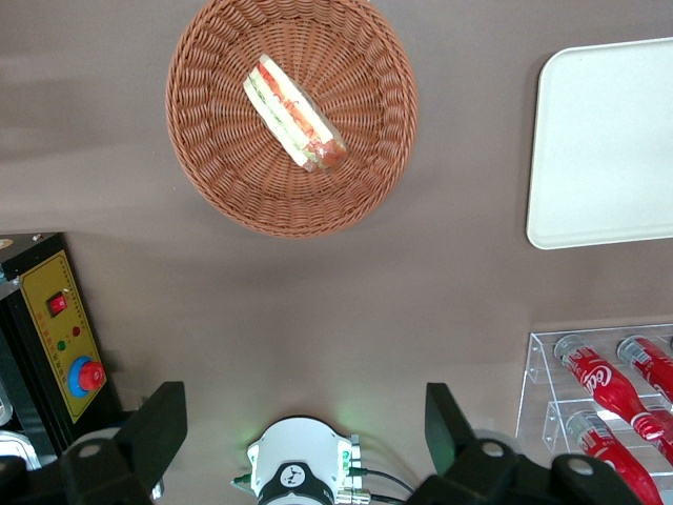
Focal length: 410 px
The vertical direction in the image that takes the gripper away from the sandwich is down.
Side of the gripper the basket at x=210, y=158 is on (as seen in the image): left
Decreasing the gripper's distance from the sandwich requires a lateral move to the left.
